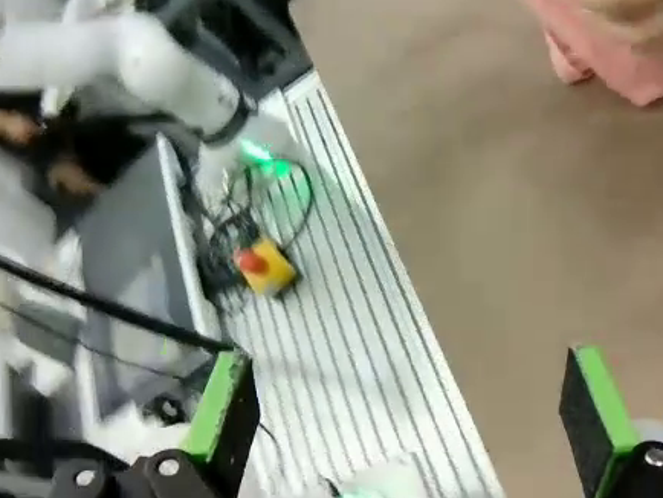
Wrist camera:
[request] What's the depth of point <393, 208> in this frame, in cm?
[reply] Roughly 74 cm.
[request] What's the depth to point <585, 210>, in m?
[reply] It's roughly 0.59 m from the lens.
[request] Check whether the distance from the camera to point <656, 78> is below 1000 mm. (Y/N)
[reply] Y
